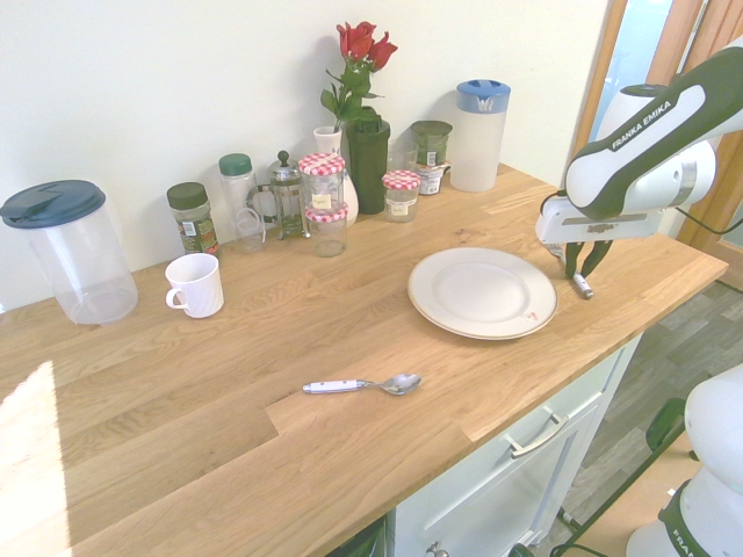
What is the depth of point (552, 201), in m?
0.722
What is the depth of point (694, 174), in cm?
54.9
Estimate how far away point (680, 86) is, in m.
0.438
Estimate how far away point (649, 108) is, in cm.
47.3
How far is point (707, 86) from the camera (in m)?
0.414
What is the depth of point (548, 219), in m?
0.729
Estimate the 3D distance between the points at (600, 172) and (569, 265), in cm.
30.2
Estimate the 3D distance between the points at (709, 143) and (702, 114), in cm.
17.4
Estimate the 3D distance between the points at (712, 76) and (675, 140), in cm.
6.3
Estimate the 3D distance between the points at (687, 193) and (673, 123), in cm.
15.3
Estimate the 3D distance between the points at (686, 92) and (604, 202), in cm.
14.6
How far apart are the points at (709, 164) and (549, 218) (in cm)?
22.1
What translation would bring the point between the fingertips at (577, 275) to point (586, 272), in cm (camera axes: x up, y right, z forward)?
0.6, 1.3, -1.0
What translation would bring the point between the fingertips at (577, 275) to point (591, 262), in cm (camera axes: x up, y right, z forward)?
2.3, 1.1, -3.0
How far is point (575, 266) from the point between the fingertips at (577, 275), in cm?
3.9
